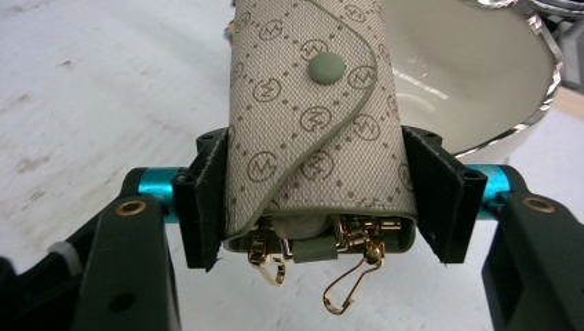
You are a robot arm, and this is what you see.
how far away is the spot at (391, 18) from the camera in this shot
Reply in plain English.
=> Looking through the camera, the spot at (391, 18) is about 22.7 cm away.
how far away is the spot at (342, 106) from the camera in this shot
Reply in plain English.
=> Looking through the camera, the spot at (342, 106) is about 9.7 cm away.
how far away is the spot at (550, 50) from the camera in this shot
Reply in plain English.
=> Looking through the camera, the spot at (550, 50) is about 17.0 cm away.
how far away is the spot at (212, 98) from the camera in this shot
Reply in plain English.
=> Looking through the camera, the spot at (212, 98) is about 27.0 cm away.
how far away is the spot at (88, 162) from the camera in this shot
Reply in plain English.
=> Looking through the camera, the spot at (88, 162) is about 22.6 cm away.
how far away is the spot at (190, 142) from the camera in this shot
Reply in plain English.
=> Looking through the camera, the spot at (190, 142) is about 24.2 cm away.
